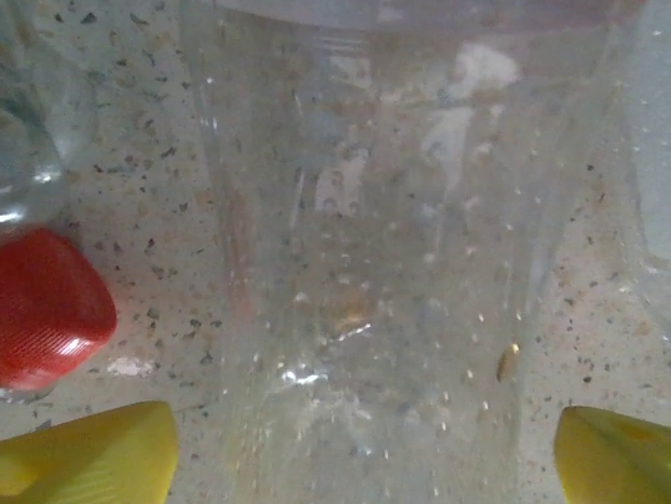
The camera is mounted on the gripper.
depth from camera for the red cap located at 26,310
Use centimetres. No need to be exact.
~9 centimetres
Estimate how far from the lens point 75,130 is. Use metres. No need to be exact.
~0.10 metres
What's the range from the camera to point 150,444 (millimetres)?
~85 millimetres
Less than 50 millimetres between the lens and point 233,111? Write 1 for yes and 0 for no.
0
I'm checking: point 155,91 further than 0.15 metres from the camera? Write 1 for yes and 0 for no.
0
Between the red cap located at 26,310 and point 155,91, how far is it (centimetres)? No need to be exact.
~5 centimetres
